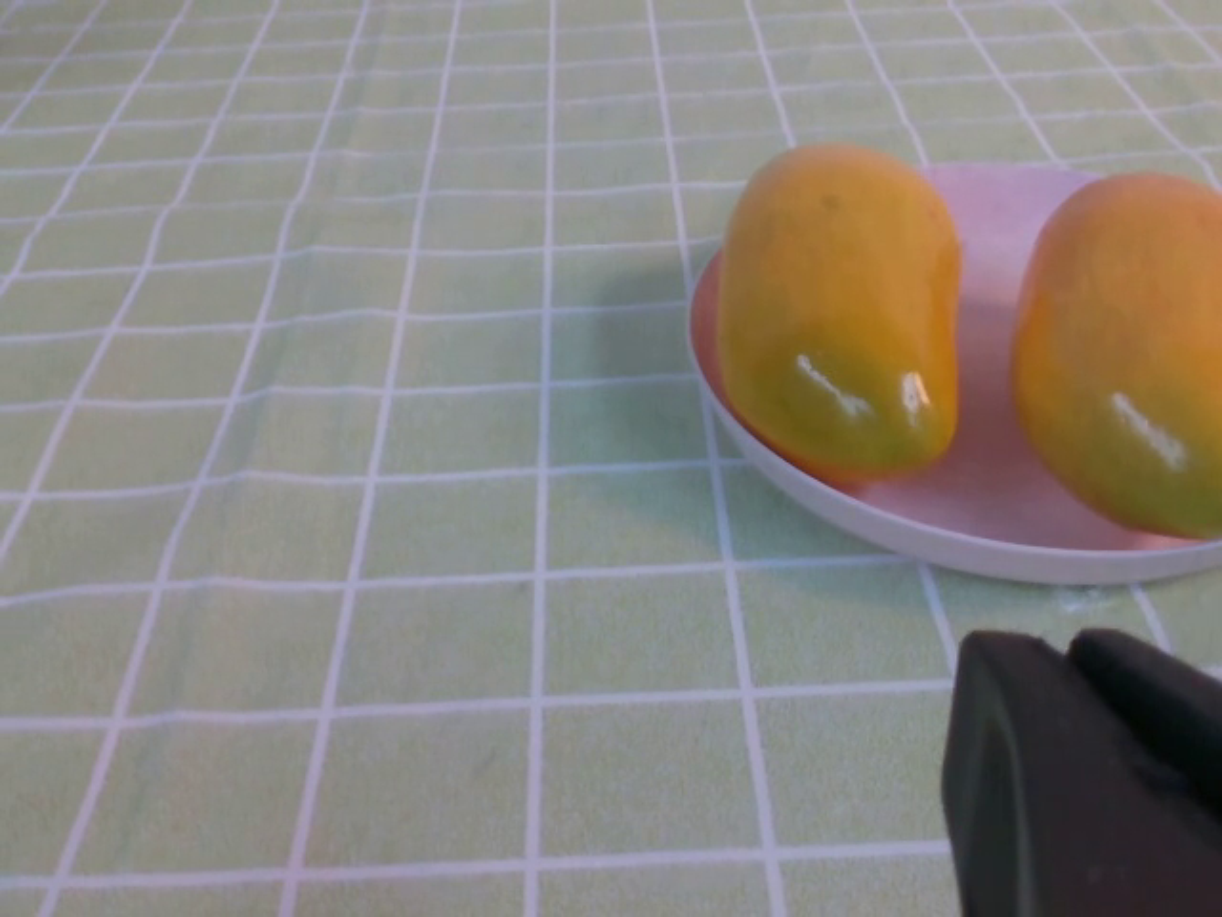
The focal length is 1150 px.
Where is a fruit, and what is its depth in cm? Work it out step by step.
Location: (842, 258)
Opposite edges: (718, 310), (955, 316)
Size in the image = √((955 - 718)² + (316 - 310)²) = 237 px
Physical size ≈ 5.9 cm
Distance from the camera = focal length × physical size / size in the image = 1150 × 5.9 / 237 = 28.6 cm
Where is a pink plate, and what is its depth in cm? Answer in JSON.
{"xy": [986, 514], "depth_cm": 29.4}
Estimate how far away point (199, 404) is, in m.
0.35
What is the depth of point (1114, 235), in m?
0.28
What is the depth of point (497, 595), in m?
0.29
